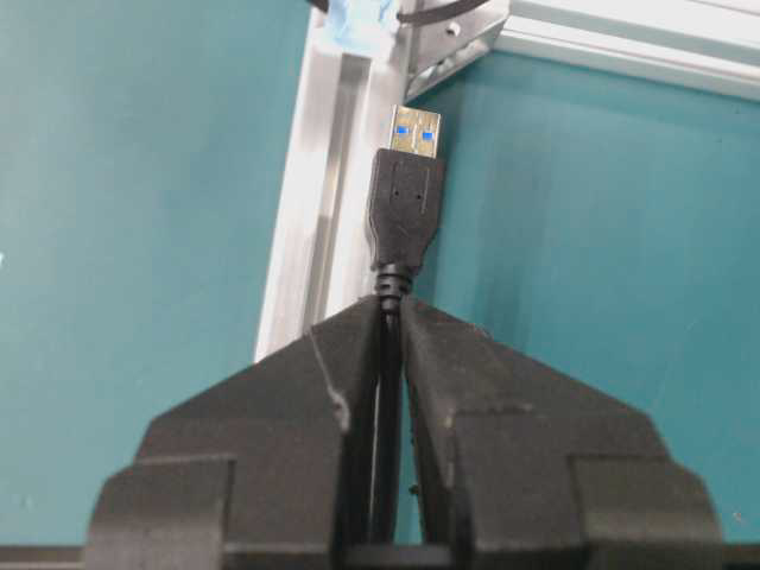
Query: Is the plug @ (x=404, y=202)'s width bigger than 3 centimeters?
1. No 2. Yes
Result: 1
